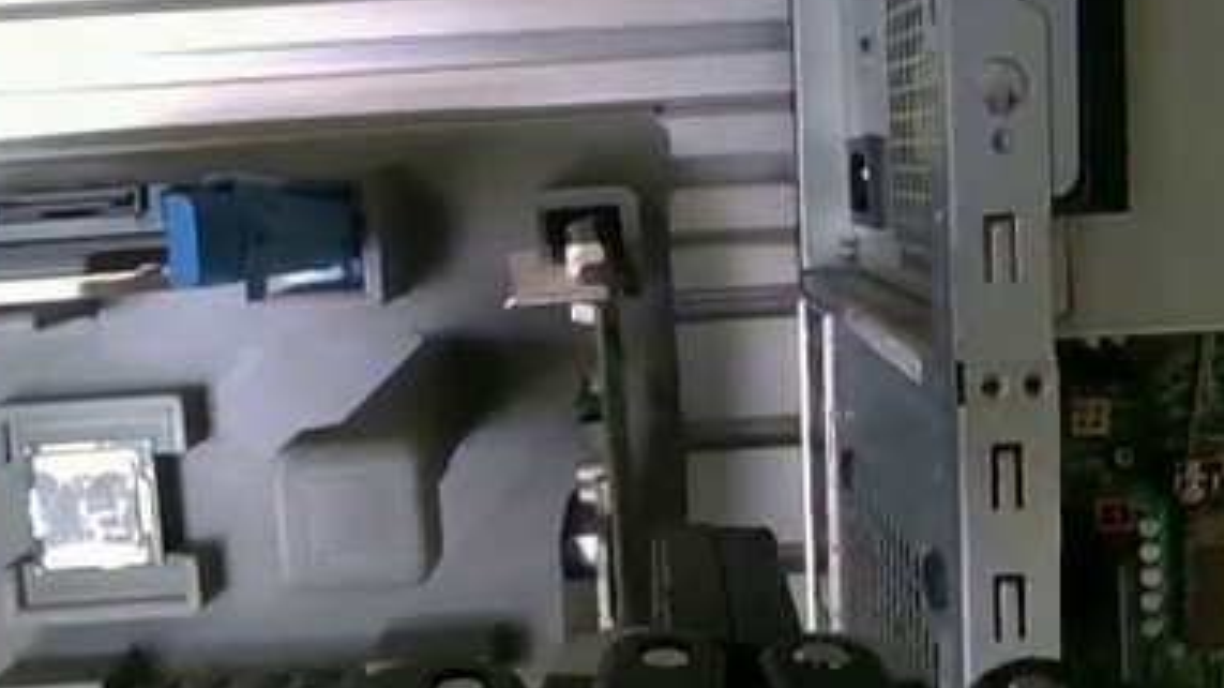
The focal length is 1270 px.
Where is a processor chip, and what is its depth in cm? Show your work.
Location: (91, 487)
Edges: (29, 509), (155, 503)
Size in pixels = sqrt((155 - 29)^2 + (509 - 503)^2) = 126 px
True size: about 3.6 cm
Distance from the camera = focal length * true size / size in pixels = 1270 * 3.6 / 126 = 36.3 cm
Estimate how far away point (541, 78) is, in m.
0.376
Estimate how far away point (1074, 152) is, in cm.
21.0
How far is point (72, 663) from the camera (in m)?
0.368
